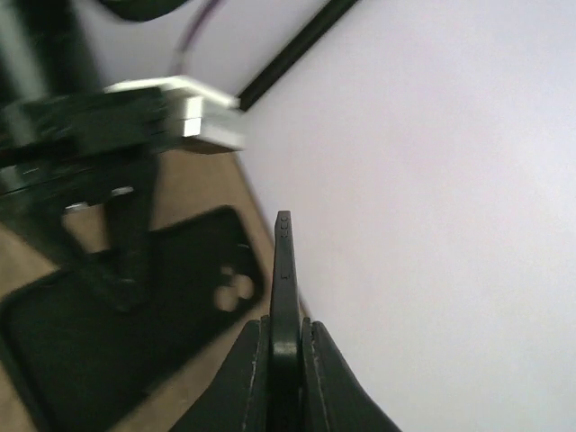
> Need depth of point (189, 308) from the camera.
0.202 m
> Let me know the depth of point (320, 262).
0.642 m
> distance from camera to point (490, 303)?
0.484 m
> distance from camera to point (112, 356)?
0.164 m
> Need depth of point (42, 128) from the camera.
0.113 m
